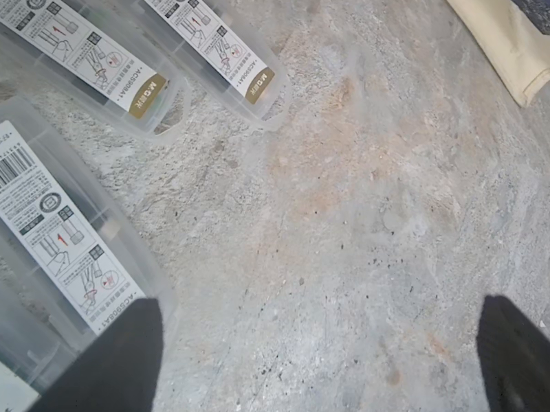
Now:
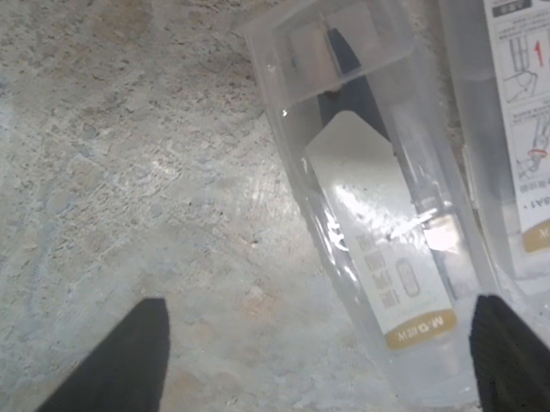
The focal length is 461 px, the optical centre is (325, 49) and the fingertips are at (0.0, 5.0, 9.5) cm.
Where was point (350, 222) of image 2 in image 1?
out of view
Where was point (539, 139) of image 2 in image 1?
[87, 285]
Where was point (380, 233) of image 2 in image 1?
out of view
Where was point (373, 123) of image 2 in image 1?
out of view
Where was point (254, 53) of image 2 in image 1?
out of view
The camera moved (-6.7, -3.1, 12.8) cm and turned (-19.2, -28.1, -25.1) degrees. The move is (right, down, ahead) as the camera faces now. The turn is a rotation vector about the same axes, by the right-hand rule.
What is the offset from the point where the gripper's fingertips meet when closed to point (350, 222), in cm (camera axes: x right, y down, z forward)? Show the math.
In image 1: out of view, so can't triangulate
Estimated depth ≈ 13.1 cm
Right of the camera ≈ 0.7 cm
Down from the camera ≈ 4.6 cm
From the fingertips = (right, down, depth) − fingertips = (0.7, 4.6, 13.1) − (0.0, 5.0, 9.5) = (0.7, -0.4, 3.6) cm
Would the fingertips close on that exact spot? no
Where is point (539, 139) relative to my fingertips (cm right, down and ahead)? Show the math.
In image 1: (87, 285)
Lens distortion: small
Corrected for the turn = (87, 285) rotated by (19.2, 28.1, 25.1) degrees = (304, 45)
Shift in x = 304 − 539 = -235 px
Pixels from centre = 304 − 325 = -21 px
Depth = (focal length × move right − pixels from centre × move ahead) / shift = (461 × (-6.7) − (-21) × 12.8) / (-235) = (-3088.7 − (-268.8)) / (-235) = -2819.9 / (-235) = 12.0 cm
Right of the camera = (x − centre x) × depth / focal length = (539 − 325) × 12.0 / 461 = 5.6 cm
Down from the camera = (y − centre y) × depth / focal length = (139 − 49) × 12.0 / 461 = 2.3 cm
From the fingertips = (right, down, depth) − fingertips = (5.6, 2.3, 12.0) − (0.0, 5.0, 9.5) = (5.6, -2.7, 2.5) cm
Would the fingertips close on that exact spot? no
